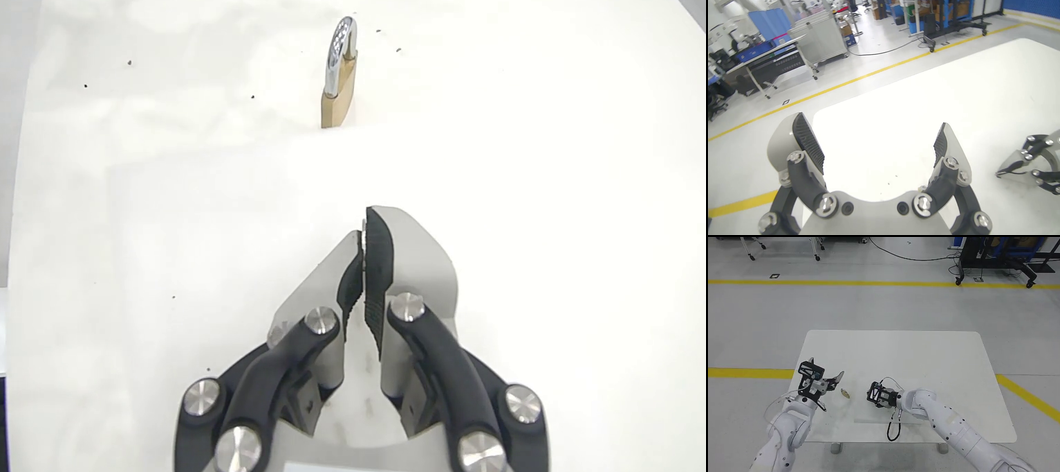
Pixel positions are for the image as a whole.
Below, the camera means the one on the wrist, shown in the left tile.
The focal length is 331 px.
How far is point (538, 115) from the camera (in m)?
0.232
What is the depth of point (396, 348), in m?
0.084
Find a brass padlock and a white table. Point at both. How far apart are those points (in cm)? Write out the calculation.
Brass padlock: pixel (338, 88), depth ≈ 18.7 cm
White table: pixel (523, 88), depth ≈ 24.1 cm
Offset in the image plane ≈ 13.7 cm
Depth offset = 24.1 − 18.7 = 5.4 cm
Total distance = √(offset in the image plane² + depth offset²) = √(13.7² + 5.4²) = 14.7 cm
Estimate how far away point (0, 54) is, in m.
1.028
